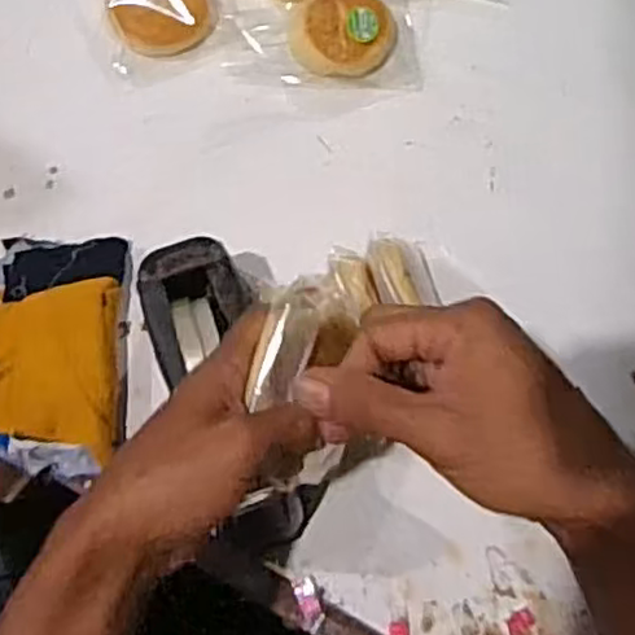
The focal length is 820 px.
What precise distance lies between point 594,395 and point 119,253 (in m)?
0.397

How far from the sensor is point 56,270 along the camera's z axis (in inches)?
26.43

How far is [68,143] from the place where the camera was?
0.717m

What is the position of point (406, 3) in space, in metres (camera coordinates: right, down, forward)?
(0.087, -0.302, 0.756)

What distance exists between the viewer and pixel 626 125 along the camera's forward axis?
2.478ft

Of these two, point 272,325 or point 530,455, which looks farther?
point 272,325

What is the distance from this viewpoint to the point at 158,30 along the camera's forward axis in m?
0.732

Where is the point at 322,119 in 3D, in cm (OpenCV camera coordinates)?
(0.4, -17.9, 72.6)

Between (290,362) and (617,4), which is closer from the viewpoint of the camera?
(290,362)

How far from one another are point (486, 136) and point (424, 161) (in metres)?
0.066

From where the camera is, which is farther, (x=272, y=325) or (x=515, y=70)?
(x=515, y=70)

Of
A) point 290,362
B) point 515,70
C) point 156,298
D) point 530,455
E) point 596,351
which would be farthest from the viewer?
point 515,70

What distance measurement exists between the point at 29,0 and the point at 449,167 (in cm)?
43.6

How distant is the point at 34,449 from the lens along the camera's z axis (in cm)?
62.3

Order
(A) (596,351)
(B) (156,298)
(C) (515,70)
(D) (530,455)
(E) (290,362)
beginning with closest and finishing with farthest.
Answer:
(D) (530,455), (E) (290,362), (B) (156,298), (A) (596,351), (C) (515,70)

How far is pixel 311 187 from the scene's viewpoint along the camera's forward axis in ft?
2.339

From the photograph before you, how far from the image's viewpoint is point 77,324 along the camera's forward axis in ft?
2.100

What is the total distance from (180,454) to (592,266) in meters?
0.453

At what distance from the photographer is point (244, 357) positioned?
1.344ft

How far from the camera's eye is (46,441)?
0.625 m

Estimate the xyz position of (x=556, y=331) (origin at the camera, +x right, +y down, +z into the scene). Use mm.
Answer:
(194, 7, 694)

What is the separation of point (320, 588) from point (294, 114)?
38.1 cm

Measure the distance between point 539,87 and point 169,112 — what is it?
13.76 inches
